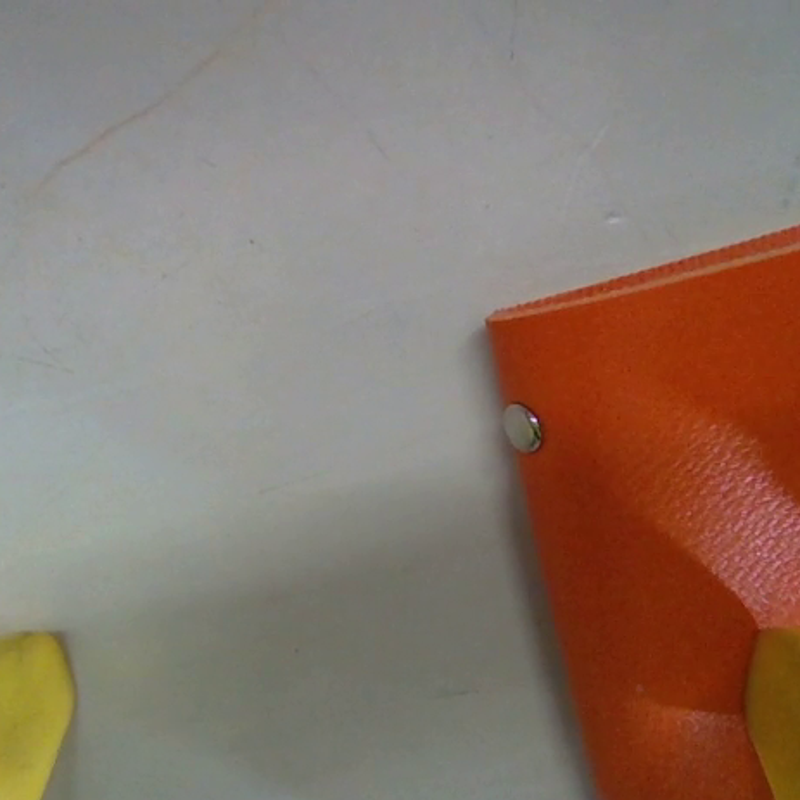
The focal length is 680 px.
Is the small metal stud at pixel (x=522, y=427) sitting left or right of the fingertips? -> Right
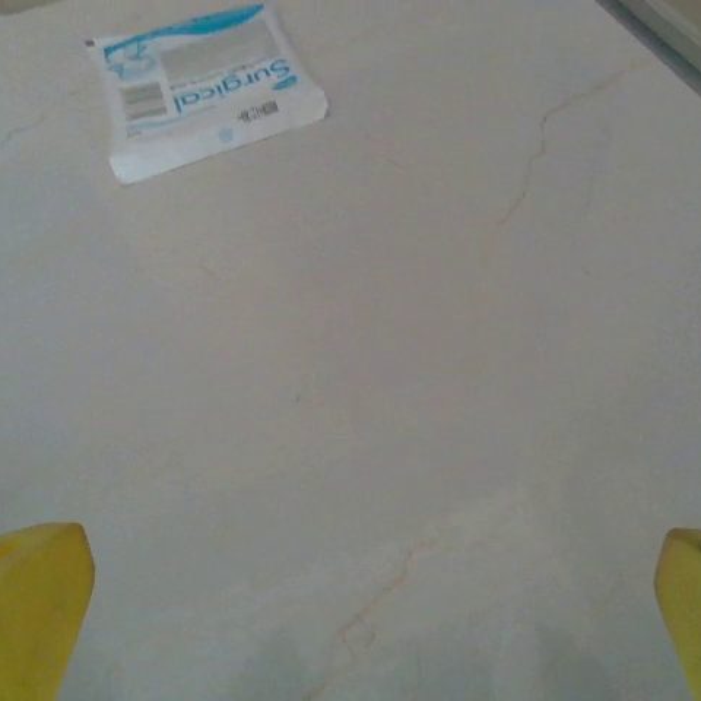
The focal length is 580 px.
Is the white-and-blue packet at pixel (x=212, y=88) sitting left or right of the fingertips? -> Left
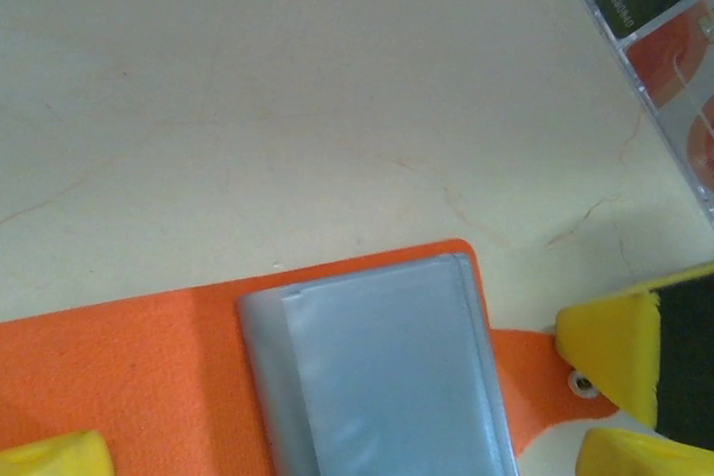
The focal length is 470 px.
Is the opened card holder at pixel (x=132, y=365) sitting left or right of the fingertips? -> Left
